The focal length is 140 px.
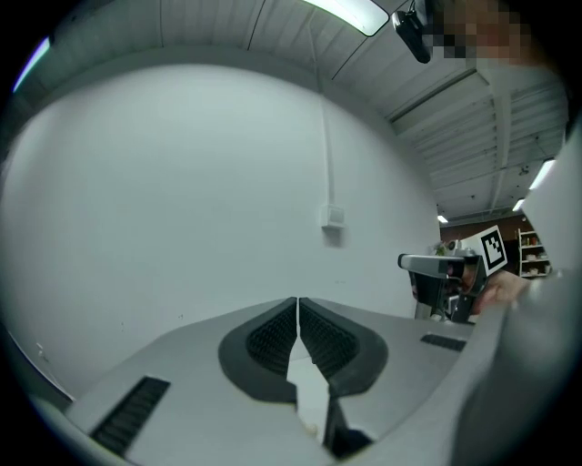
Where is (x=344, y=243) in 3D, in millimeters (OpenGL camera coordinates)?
(224, -49, -577)

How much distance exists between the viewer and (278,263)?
17.99 inches

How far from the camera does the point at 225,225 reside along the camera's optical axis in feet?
1.326

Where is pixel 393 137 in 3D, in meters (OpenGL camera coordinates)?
(0.993, 0.935, -1.017)

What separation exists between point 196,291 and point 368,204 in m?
0.839

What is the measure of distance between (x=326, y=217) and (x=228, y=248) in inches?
14.05

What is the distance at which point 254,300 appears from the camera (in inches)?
16.17

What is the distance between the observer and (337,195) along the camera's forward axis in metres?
0.592

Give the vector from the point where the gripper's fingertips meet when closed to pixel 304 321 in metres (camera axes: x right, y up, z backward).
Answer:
(0.001, -0.018, 0.012)

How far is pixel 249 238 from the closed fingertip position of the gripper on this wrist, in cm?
35.3

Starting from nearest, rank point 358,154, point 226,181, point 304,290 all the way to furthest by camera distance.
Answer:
point 226,181 → point 304,290 → point 358,154

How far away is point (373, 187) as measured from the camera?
0.716 m

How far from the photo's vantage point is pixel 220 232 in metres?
0.396

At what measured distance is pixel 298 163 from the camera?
20.91 inches

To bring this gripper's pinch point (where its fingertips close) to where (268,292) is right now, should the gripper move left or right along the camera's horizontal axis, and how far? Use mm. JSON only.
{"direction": "left", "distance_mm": 88}

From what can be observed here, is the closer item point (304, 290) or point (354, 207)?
point (304, 290)

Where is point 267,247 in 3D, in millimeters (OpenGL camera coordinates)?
(-82, -49, -449)

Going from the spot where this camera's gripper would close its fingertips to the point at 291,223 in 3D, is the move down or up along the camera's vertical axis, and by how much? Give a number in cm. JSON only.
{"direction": "up", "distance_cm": 8.5}

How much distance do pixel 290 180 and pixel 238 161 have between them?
0.667ft

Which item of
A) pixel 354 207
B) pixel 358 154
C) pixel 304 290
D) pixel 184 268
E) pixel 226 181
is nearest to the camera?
pixel 184 268

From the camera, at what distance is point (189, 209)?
36.5 centimetres

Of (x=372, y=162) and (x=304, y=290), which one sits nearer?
(x=304, y=290)

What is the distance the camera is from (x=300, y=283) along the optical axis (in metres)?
0.478

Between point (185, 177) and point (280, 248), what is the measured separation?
0.397m

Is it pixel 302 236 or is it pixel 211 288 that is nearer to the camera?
pixel 211 288

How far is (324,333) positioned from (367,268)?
26.10 inches

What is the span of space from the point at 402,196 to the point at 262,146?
1040mm
